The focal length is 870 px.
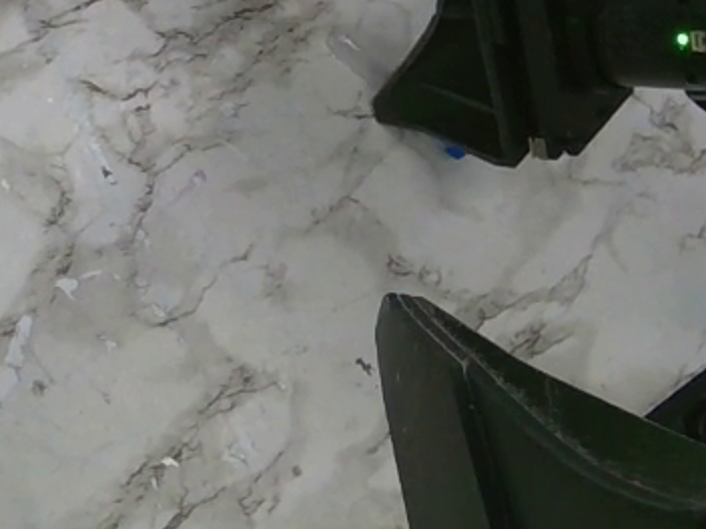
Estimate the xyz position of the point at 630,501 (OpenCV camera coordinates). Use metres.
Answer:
(0.021, 0.018, 0.074)

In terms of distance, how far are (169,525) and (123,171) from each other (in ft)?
0.44

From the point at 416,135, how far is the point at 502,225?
0.06 m

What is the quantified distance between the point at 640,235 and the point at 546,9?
0.22 metres

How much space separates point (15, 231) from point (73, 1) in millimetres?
95

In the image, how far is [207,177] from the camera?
1.136 feet

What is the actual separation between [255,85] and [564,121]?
0.13 m

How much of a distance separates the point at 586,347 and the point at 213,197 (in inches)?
8.03

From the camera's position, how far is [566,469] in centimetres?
8.5

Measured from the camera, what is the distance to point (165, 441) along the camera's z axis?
0.33m

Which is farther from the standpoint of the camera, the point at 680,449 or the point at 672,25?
the point at 672,25

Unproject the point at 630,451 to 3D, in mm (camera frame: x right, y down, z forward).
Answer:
(25, 17, 87)

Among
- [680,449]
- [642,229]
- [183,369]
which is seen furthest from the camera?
[642,229]

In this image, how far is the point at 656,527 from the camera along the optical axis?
70 millimetres

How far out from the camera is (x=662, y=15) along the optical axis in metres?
0.28

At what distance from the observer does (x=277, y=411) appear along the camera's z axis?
352 millimetres

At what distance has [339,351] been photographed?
371mm

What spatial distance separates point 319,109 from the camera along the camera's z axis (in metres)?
0.38

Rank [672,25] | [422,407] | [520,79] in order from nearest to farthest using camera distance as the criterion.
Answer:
[422,407] → [672,25] → [520,79]

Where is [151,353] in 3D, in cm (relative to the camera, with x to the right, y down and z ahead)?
(-7.7, 3.4, 32.5)

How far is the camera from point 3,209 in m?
0.30

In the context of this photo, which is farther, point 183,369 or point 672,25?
point 183,369

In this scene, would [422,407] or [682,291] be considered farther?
[682,291]
